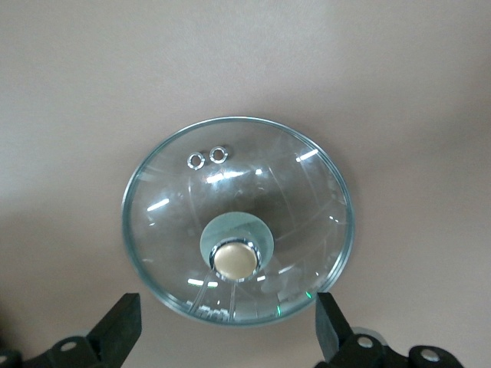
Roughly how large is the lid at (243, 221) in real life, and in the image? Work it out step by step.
Physical size ≈ 23.6 cm
Edges: (123, 221), (353, 221)
Apparent size = 353 - 123 = 230 px
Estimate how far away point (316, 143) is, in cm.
28.2
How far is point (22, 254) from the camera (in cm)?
31.6
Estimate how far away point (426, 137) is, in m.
0.282
